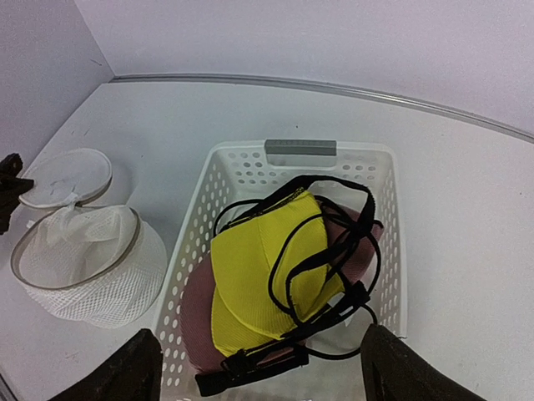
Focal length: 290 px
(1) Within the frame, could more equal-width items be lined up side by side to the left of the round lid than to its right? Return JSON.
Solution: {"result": "no"}
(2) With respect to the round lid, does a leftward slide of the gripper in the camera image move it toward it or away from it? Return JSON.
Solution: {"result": "toward it"}
